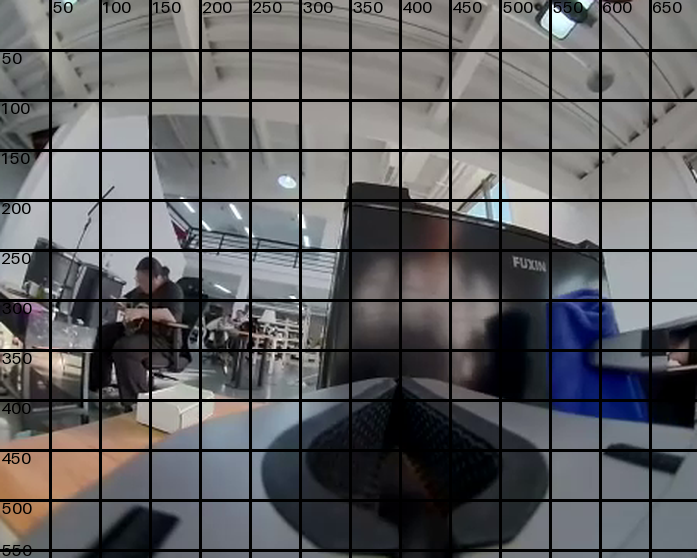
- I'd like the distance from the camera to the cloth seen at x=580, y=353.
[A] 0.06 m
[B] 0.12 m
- [B] 0.12 m
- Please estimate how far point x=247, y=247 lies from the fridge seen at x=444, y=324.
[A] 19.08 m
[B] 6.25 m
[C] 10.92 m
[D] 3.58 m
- [B] 6.25 m
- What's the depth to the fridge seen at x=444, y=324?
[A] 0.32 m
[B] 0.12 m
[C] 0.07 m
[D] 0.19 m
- [D] 0.19 m
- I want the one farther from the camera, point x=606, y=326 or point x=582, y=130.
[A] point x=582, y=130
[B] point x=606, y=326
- [A] point x=582, y=130
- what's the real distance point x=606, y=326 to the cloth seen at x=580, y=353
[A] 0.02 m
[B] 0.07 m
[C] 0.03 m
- [C] 0.03 m
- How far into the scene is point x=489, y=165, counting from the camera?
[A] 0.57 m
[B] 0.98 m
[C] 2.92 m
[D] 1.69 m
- [D] 1.69 m
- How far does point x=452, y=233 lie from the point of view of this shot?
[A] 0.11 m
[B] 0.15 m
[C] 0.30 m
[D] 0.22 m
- [D] 0.22 m
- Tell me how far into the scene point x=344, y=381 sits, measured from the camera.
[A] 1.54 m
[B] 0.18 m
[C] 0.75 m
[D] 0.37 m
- [B] 0.18 m
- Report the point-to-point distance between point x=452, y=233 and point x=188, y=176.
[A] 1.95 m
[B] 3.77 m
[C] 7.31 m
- [C] 7.31 m
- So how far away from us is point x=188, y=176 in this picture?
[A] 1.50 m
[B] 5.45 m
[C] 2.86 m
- [B] 5.45 m
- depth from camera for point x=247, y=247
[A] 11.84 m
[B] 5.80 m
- [B] 5.80 m
